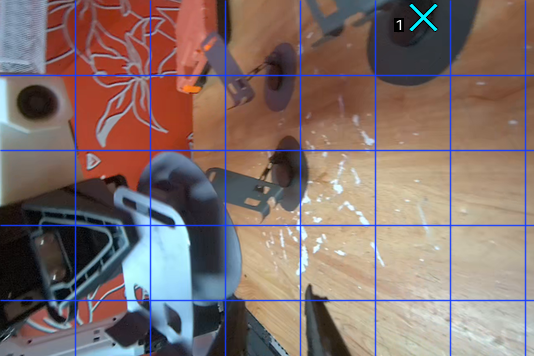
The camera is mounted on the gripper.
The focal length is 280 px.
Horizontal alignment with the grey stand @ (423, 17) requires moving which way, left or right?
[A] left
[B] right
B
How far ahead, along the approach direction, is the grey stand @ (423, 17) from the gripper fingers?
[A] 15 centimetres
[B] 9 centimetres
A
